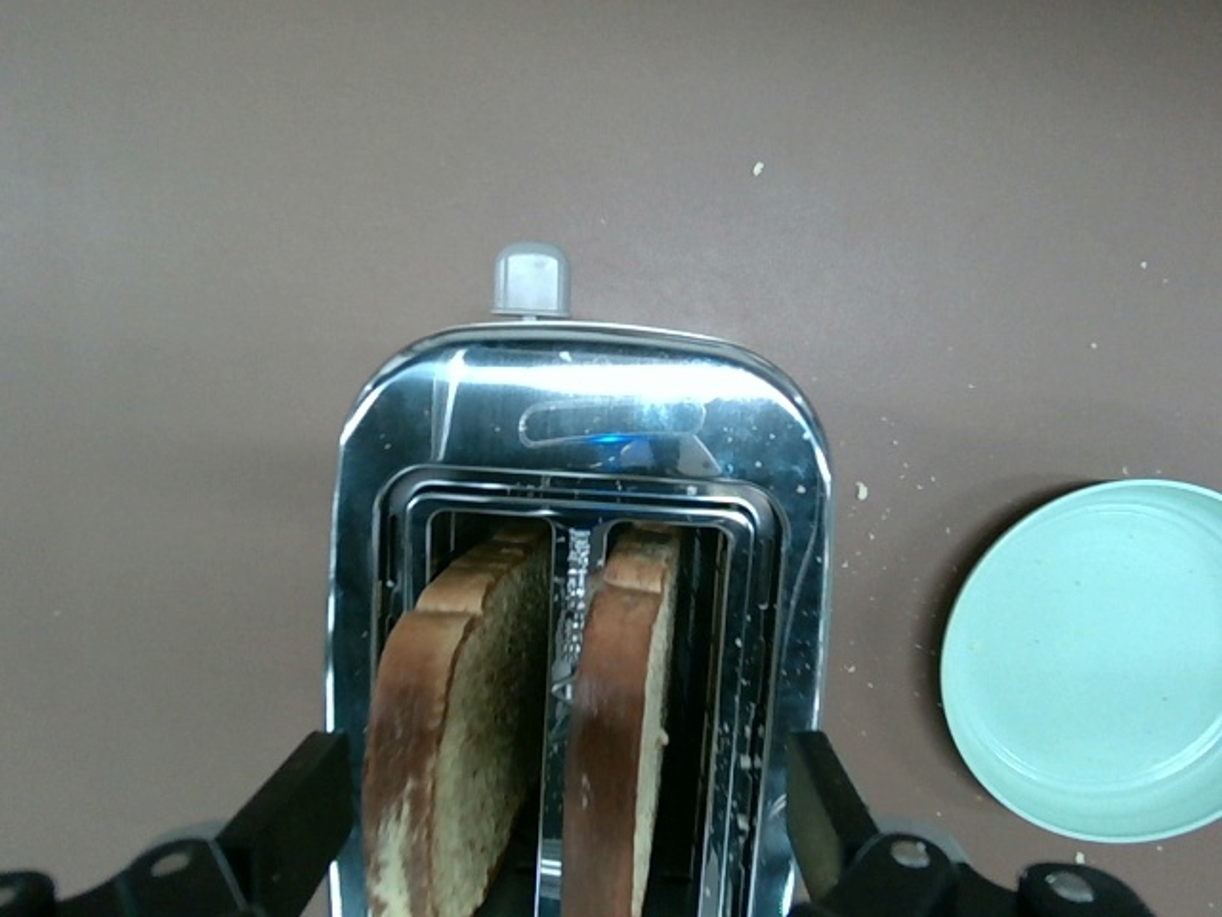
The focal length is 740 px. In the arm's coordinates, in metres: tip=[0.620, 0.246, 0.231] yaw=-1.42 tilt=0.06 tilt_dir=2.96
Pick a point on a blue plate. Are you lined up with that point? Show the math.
Blue plate: pixel (1083, 631)
Spot straight below the gripper: (576, 710)
Gap right in the picture ≈ 0.260 m
Gap up in the picture ≈ -0.067 m (measured parallel to the ground, though from here the point appears above the landing spot)
Picture right, in the arm's axes = (cos(yaw), sin(yaw)) = (cos(-1.42), sin(-1.42)) = (0.150, -0.989)
Picture up, in the arm's axes = (-sin(yaw), cos(yaw)) = (0.989, 0.150)
Move = gap right · picture right + gap up · picture up = 0.260 · (0.150, -0.989) + (-0.067) · (0.989, 0.150) = (-0.027, -0.267) m
New position = tip + move = (0.620, 0.246) + (-0.027, -0.267) = (0.593, -0.021) m
Length of the move = √((-0.027)² + (-0.267)²) = 0.268 m
Lined up (within 0.02 m)? 0.268 ≥ 0.02, so no
